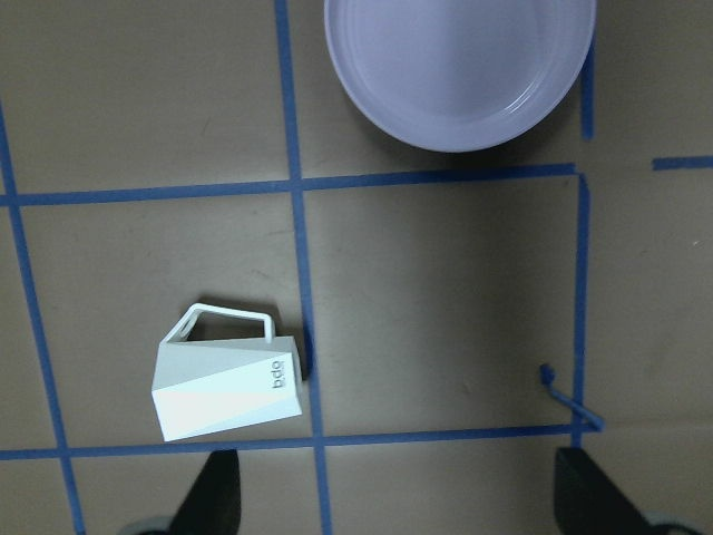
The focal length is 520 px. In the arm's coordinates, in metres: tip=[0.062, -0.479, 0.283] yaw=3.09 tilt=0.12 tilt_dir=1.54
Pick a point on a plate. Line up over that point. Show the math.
Plate: at (449, 75)
Spot straight below the gripper: (373, 262)
Error right in the picture ≈ 0.060 m
Error up in the picture ≈ 0.149 m
Picture right, in the arm's axes = (cos(yaw), sin(yaw)) = (cos(3.09), sin(3.09)) = (-0.999, 0.052)
Picture up, in the arm's axes = (-sin(yaw), cos(yaw)) = (-0.052, -0.999)
Move = error right · picture right + error up · picture up = 0.060 · (-0.999, 0.052) + 0.149 · (-0.052, -0.999) = (-0.068, -0.146) m
New position = tip + move = (0.062, -0.479) + (-0.068, -0.146) = (-0.006, -0.625) m
Length of the move = √((-0.068)² + (-0.146)²) = 0.161 m
Lined up before moving (within 0.02 m)? 0.161 ≥ 0.02, so no
